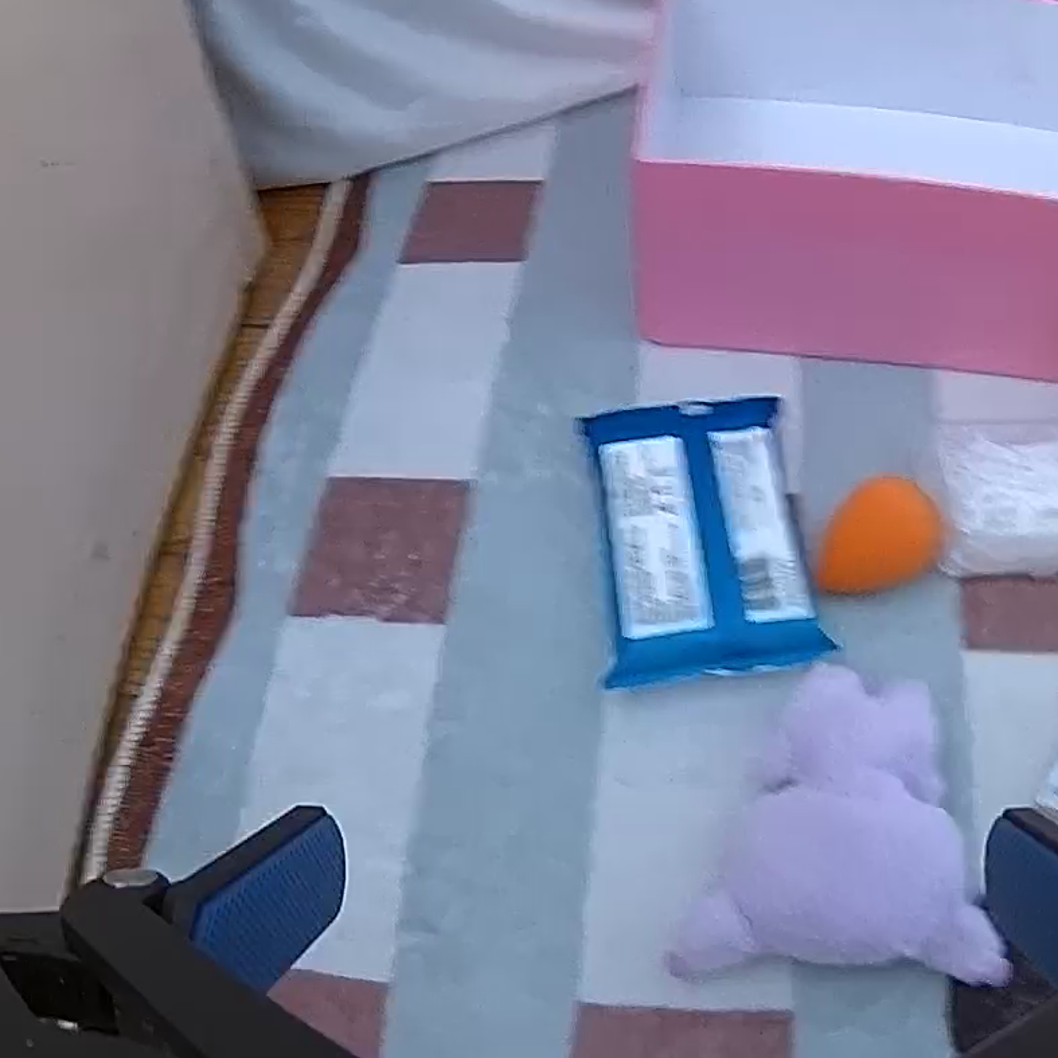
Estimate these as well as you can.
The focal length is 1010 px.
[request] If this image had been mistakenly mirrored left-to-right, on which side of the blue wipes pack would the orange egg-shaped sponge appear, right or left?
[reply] Left.
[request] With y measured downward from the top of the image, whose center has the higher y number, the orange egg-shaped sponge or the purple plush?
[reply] The purple plush.
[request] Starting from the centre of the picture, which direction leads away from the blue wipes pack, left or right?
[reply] Left.
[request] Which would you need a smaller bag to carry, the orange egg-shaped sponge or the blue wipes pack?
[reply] The orange egg-shaped sponge.
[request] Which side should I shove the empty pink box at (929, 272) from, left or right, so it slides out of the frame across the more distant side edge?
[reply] Right.
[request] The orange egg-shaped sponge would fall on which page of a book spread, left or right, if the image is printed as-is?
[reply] Right.
